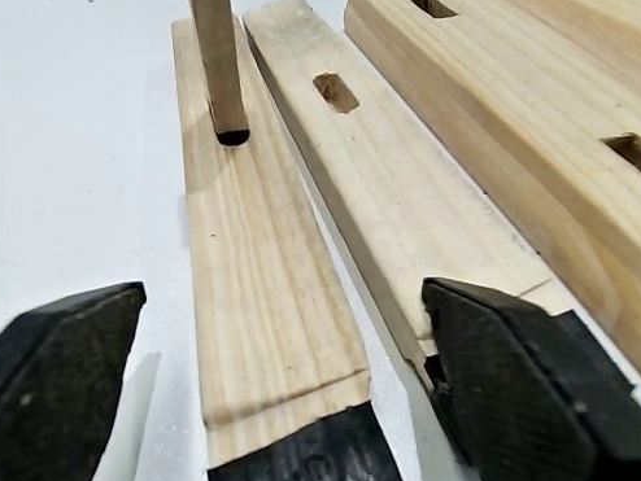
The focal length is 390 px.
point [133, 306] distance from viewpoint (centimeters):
9.1
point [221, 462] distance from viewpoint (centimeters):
7.2
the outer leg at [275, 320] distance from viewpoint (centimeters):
9.9
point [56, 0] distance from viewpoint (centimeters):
33.3
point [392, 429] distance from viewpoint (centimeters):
9.4
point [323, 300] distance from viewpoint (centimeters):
10.3
